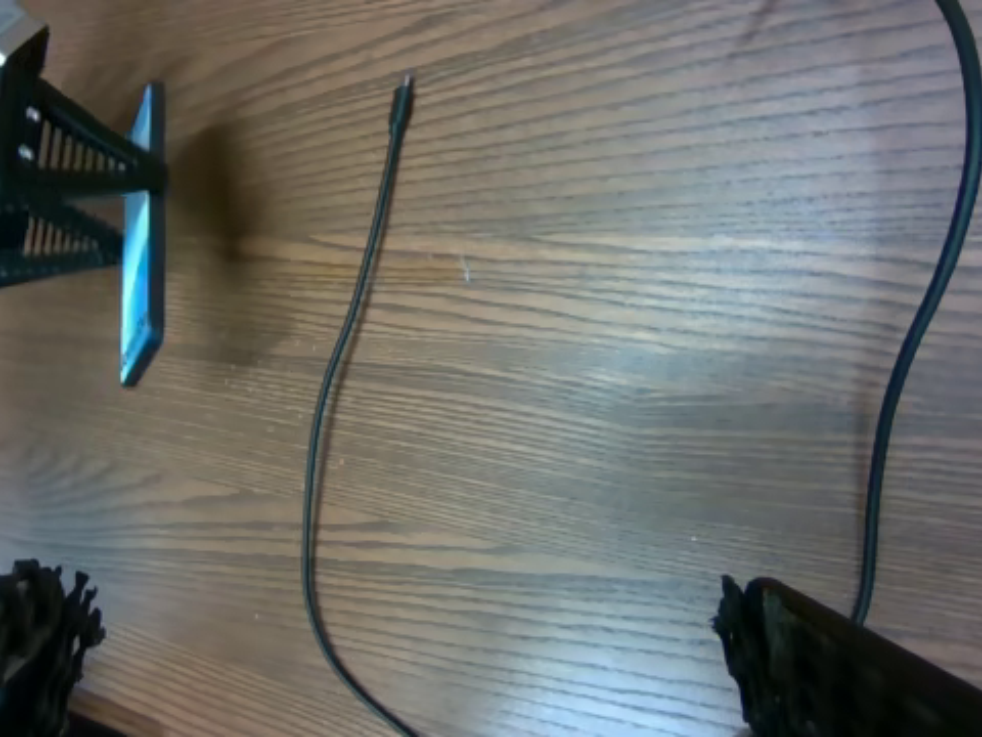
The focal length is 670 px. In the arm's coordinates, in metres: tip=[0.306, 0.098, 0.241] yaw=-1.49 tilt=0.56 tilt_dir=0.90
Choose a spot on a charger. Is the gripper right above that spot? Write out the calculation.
Charger: at (316, 451)
Spot straight below the gripper: (632, 412)
Offset right in the picture ≈ -0.183 m
Offset up in the picture ≈ -0.035 m
Picture right, in the arm's axes = (cos(yaw), sin(yaw)) = (cos(-1.49), sin(-1.49)) = (0.081, -0.997)
Picture up, in the arm's axes = (-sin(yaw), cos(yaw)) = (0.997, 0.081)
Move = offset right × picture right + offset up × picture up = -0.183 × (0.081, -0.997) + (-0.035) × (0.997, 0.081) = (-0.050, 0.180) m
Goal = tip + move = (0.306, 0.098) + (-0.050, 0.180) = (0.256, 0.278) m
Distance to move = √((-0.050)² + 0.180²) = 0.187 m
Lined up (within 0.02 m)? 0.187 ≥ 0.02, so no
